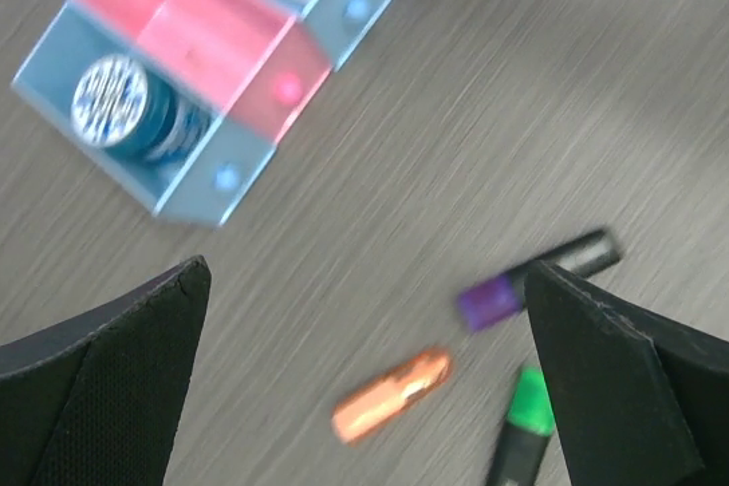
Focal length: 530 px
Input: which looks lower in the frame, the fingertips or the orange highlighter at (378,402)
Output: The orange highlighter at (378,402)
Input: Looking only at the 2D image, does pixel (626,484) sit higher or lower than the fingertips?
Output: Lower
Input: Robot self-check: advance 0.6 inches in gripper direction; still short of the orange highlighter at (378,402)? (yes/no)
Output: Yes
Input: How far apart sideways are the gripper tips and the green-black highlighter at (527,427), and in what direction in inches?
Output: 3.5 inches to the right
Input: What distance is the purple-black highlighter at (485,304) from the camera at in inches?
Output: Approximately 13.0 inches
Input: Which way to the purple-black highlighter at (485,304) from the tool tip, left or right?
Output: Right
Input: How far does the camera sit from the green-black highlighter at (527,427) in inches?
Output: Approximately 12.2 inches
